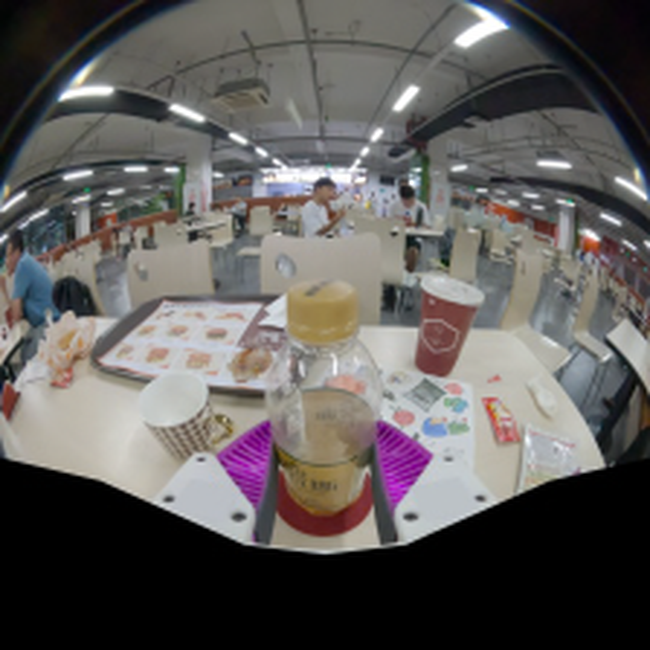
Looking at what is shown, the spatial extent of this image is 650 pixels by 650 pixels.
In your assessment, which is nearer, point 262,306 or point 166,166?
point 262,306

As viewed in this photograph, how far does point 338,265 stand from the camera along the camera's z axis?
2.196 ft

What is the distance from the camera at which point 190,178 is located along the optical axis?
4.98 meters

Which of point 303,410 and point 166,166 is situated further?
point 166,166

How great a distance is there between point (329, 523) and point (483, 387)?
0.28 meters

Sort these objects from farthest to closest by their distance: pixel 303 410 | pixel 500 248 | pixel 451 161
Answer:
pixel 451 161 → pixel 500 248 → pixel 303 410

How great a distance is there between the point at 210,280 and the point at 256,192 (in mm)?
7013

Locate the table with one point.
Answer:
[117, 422]

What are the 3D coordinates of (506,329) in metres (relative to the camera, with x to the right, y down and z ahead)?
(0.930, 0.030, 1.069)

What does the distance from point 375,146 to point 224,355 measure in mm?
7880

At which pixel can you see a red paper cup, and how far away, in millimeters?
(445, 320), 289 millimeters

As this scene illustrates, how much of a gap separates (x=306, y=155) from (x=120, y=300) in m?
6.45

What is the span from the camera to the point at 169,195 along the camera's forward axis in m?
5.21

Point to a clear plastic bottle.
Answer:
(323, 407)

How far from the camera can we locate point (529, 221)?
498.4cm

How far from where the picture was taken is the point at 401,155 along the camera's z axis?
5790mm

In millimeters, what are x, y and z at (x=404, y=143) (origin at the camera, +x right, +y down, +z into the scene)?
(2038, -4691, 5120)

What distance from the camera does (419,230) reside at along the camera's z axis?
1.90 meters

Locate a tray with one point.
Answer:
(181, 340)

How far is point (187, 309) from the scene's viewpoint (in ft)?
1.63

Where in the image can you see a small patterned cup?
[190,416]

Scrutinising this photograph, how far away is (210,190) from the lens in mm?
5400
